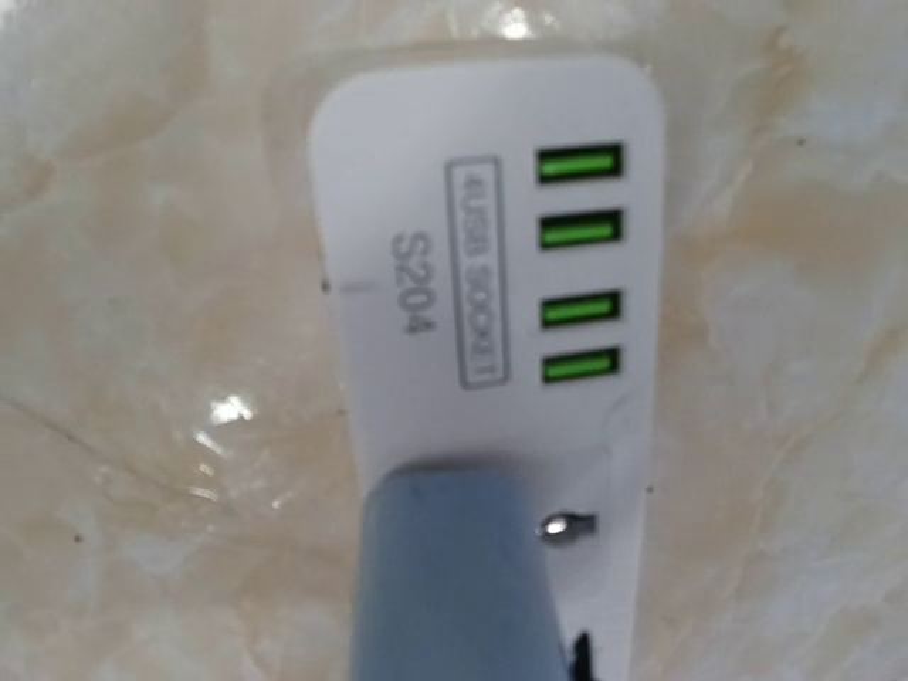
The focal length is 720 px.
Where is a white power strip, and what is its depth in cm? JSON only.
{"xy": [490, 190], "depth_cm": 9.5}
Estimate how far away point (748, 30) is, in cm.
11.9
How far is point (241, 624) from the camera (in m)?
0.161
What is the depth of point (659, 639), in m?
0.185
